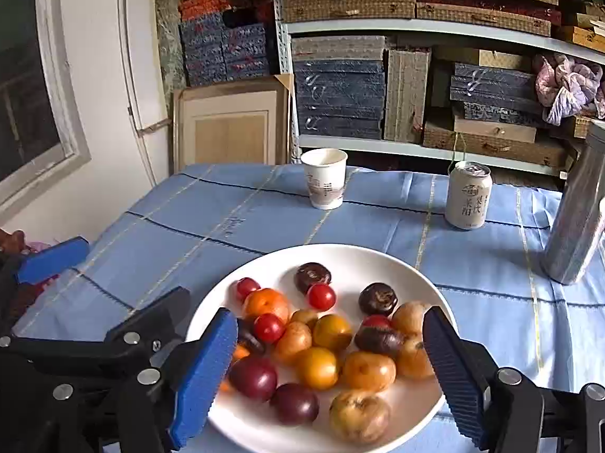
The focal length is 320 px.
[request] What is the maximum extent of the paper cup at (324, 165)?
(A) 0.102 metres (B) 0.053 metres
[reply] (A) 0.102 metres
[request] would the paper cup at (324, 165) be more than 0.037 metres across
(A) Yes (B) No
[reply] (A) Yes
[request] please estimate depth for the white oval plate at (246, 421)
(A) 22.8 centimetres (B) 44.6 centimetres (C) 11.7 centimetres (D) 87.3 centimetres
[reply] (A) 22.8 centimetres
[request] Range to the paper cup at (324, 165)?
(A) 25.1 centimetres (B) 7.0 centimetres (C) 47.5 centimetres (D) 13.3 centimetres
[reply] (C) 47.5 centimetres
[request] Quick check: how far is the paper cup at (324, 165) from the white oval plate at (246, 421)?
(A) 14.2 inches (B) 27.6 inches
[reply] (A) 14.2 inches
